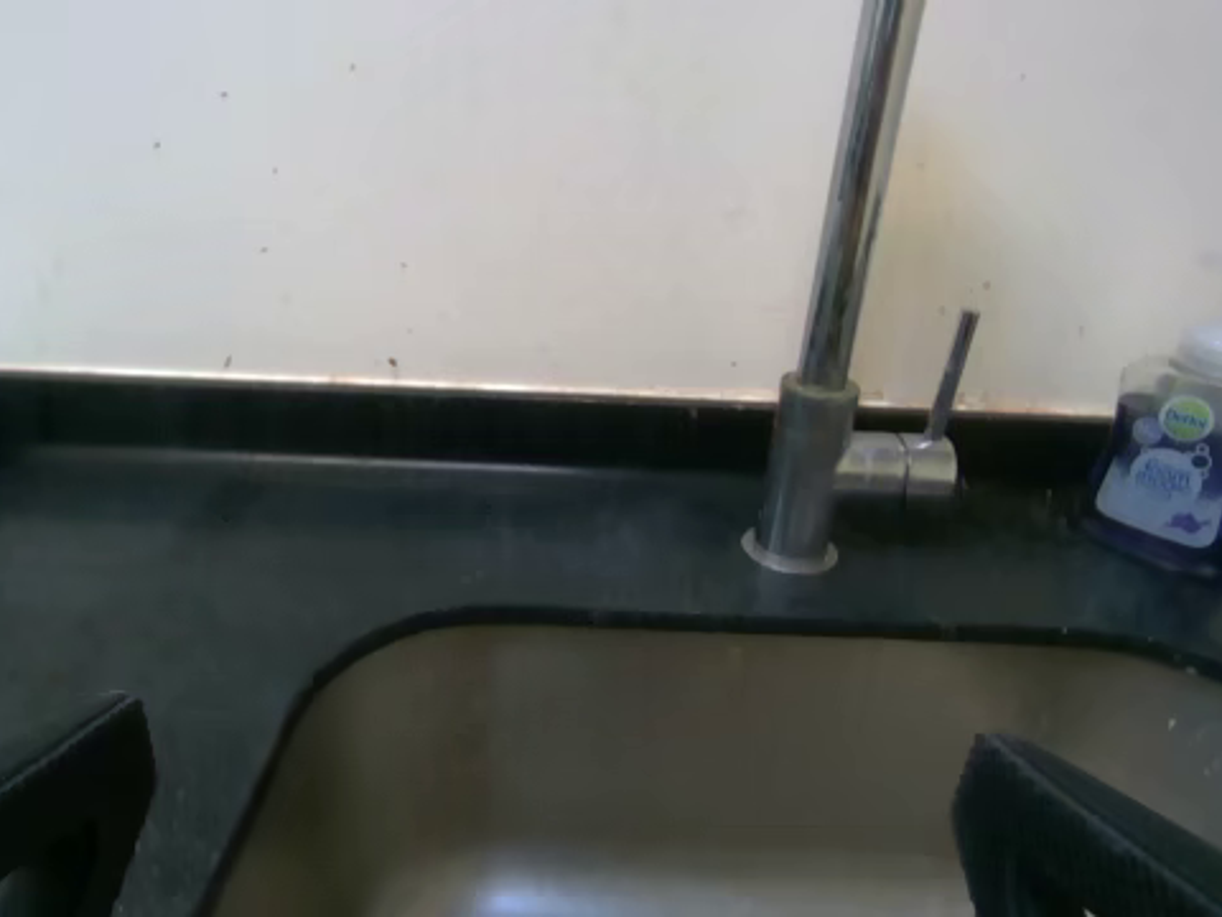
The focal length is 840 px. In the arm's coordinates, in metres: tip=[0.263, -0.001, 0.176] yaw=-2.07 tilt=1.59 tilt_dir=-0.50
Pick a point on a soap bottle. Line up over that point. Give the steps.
Soap bottle: at (1210, 421)
Spot straight below the gripper: below the picture
Error right in the picture ≈ 0.318 m
Error up in the picture ≈ 0.303 m
Picture right, in the arm's axes = (cos(yaw), sin(yaw)) = (cos(-2.07), sin(-2.07)) = (-0.479, -0.878)
Picture up, in the arm's axes = (-sin(yaw), cos(yaw)) = (0.878, -0.479)
Move = error right × picture right + error up × picture up = 0.318 × (-0.479, -0.878) + 0.303 × (0.878, -0.479) = (0.114, -0.424) m
Goal = tip + move = (0.263, -0.001) + (0.114, -0.424) = (0.377, -0.425) m
Length of the move = √(0.114² + (-0.424)²) = 0.439 m
Lined up before moving (within 0.02 m)? 0.439 ≥ 0.02, so no
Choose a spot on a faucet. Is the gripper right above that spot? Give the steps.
Faucet: at (831, 459)
Spot straight below the gripper: below the picture
Error right in the picture ≈ 0.125 m
Error up in the picture ≈ 0.277 m
Picture right, in the arm's axes = (cos(yaw), sin(yaw)) = (cos(-2.07), sin(-2.07)) = (-0.479, -0.878)
Picture up, in the arm's axes = (-sin(yaw), cos(yaw)) = (0.878, -0.479)
Move = error right × picture right + error up × picture up = 0.125 × (-0.479, -0.878) + 0.277 × (0.878, -0.479) = (0.183, -0.242) m
Goal = tip + move = (0.263, -0.001) + (0.183, -0.242) = (0.446, -0.243) m
Length of the move = √(0.183² + (-0.242)²) = 0.303 m
Lined up (within 0.02 m)? 0.303 ≥ 0.02, so no
